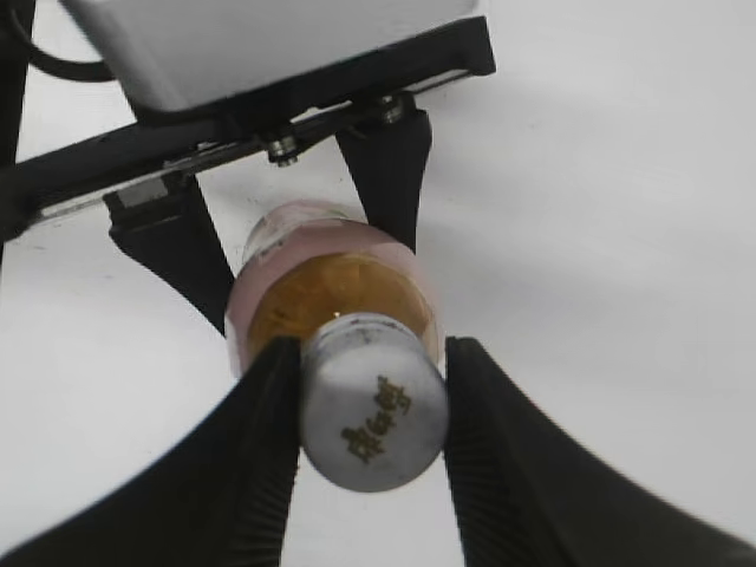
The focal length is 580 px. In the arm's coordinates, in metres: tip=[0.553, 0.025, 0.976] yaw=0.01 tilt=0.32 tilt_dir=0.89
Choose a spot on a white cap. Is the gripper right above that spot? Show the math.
White cap: pixel (375, 416)
Where the gripper would land: (375, 383)
Offset right in the image ≈ -0.003 m
Offset up in the image ≈ -0.002 m
Image right, in the arm's axes = (cos(yaw), sin(yaw)) = (cos(0.01), sin(0.01)) = (1.000, 0.010)
Image up, in the arm's axes = (-sin(yaw), cos(yaw)) = (-0.010, 1.000)
Move = offset right × image right + offset up × image up = -0.003 × (1.000, 0.010) + (-0.002) × (-0.010, 1.000) = (-0.003, -0.002) m
Goal = tip + move = (0.553, 0.025) + (-0.003, -0.002) = (0.550, 0.023) m
Length of the move = √((-0.003)² + (-0.002)²) = 0.004 m
Lined up (within 0.02 m)? 0.004 < 0.02, so yes
